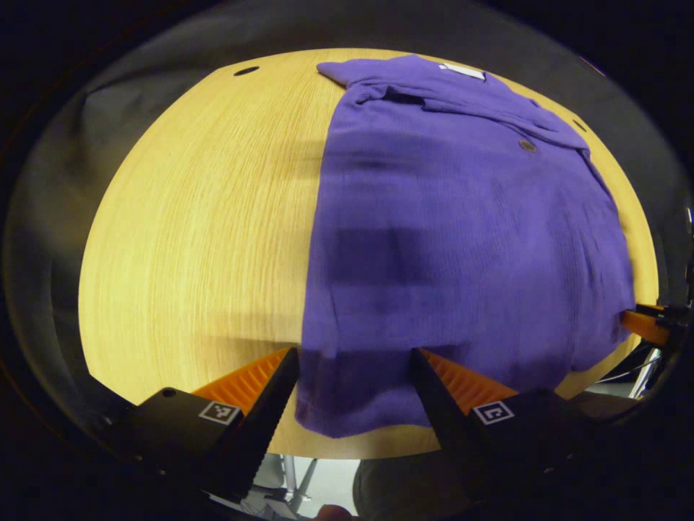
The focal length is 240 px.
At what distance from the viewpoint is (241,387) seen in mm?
91

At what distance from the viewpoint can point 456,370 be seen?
106 millimetres

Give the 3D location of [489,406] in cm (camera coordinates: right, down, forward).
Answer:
(5.8, 6.7, 6.2)

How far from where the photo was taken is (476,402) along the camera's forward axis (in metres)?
0.07

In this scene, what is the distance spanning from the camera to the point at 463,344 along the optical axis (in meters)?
0.14

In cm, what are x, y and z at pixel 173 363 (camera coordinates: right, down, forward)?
(-16.3, 10.7, 14.9)

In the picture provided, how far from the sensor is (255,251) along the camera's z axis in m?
0.17

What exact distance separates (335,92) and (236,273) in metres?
0.27

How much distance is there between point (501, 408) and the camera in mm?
58

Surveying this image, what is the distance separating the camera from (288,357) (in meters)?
0.13

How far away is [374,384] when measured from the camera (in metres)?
0.14

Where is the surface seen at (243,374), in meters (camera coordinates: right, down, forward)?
(-0.057, 0.070, 0.103)

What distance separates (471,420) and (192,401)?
0.12 meters

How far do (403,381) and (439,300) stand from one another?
0.07 meters

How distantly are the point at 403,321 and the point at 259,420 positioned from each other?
0.11 m

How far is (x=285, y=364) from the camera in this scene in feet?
0.40

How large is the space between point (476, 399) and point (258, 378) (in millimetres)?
111
